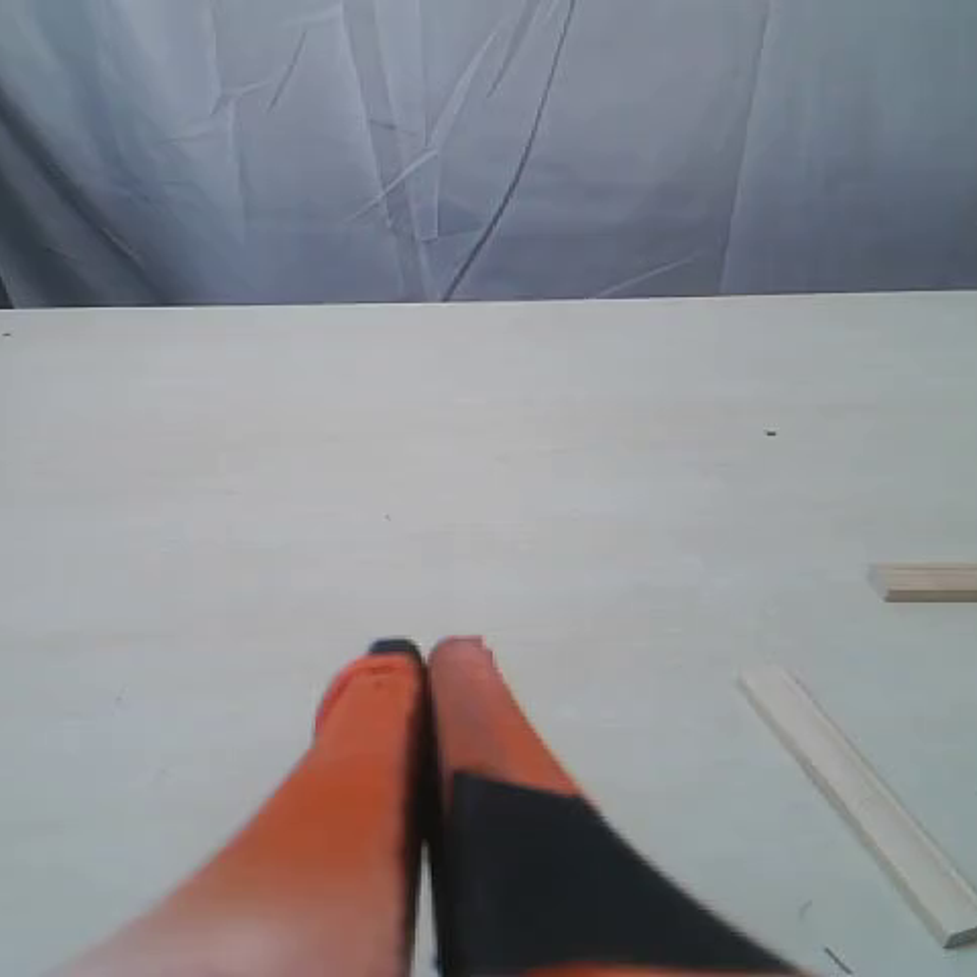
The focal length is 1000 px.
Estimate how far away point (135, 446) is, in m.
0.519
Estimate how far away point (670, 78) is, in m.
0.756
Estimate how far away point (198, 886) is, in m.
0.069
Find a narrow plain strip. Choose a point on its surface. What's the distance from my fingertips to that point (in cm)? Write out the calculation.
Where the fingertips would meet: at (431, 710), depth ≈ 12.0 cm
Narrow plain strip: at (953, 910), depth ≈ 29.7 cm
Forward = object depth − fingertip depth = 29.7 − 12.0 = 17.7 cm
Right of the fingertips ≈ 15.5 cm
Down from the fingertips ≈ 10.5 cm
Distance = √(forward² + right² + down²) = √(17.7² + 15.5² + 10.5²) = 25.8 cm
